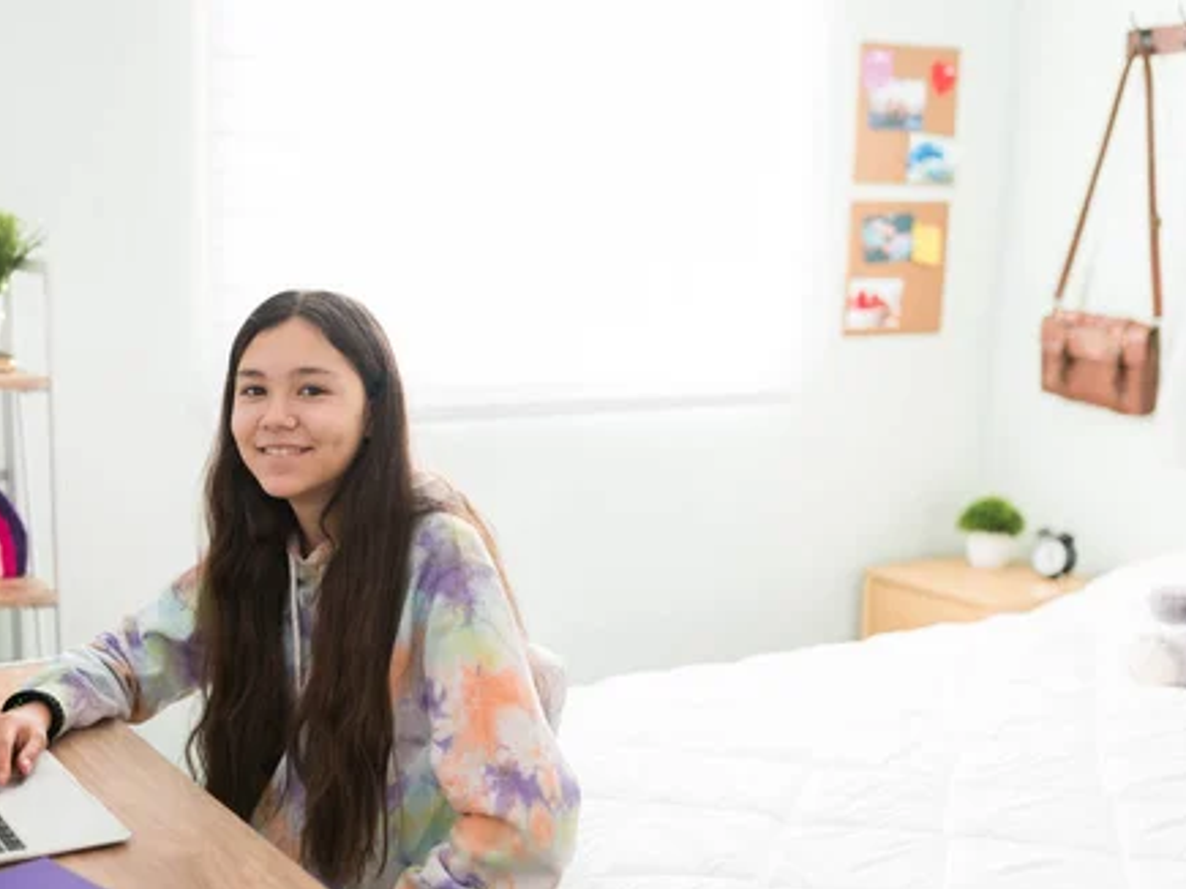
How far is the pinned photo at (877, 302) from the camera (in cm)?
398.8
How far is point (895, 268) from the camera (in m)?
3.994
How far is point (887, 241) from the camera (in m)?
3.961
